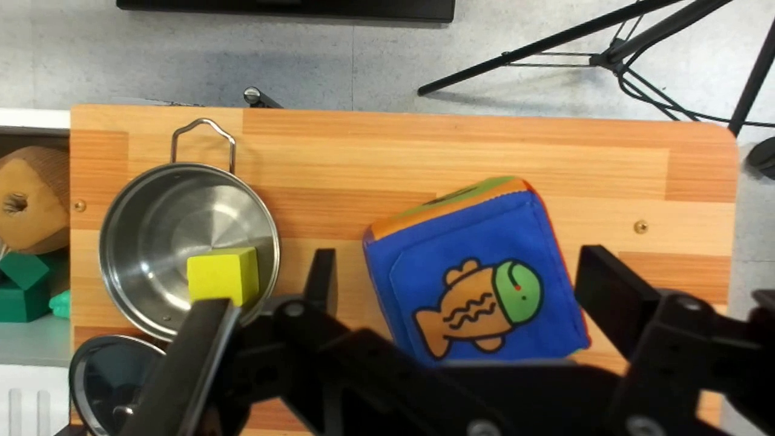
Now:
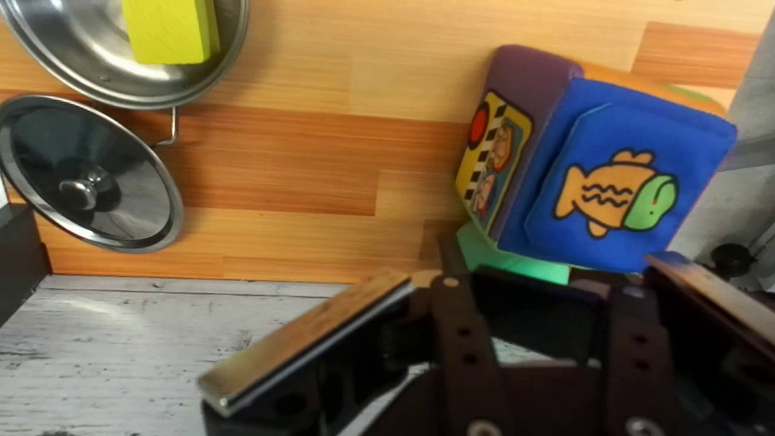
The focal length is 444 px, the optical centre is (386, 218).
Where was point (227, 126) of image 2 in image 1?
hidden
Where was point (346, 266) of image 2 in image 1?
out of view
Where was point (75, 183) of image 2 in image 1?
[126, 408]
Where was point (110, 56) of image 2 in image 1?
[175, 299]
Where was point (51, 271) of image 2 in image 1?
out of view
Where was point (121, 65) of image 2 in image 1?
[182, 306]
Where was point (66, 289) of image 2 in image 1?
out of view
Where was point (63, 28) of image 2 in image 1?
[144, 282]
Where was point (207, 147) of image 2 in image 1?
hidden
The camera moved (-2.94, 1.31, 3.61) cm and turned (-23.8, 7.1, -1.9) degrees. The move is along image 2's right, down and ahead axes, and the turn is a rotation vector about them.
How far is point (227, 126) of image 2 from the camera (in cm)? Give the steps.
Match in image 1: hidden, so can't triangulate
Depth by eye ≈ 24.3 cm
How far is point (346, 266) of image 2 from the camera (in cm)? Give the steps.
Match in image 1: out of view, so can't triangulate
Depth by eye ≈ 29.2 cm
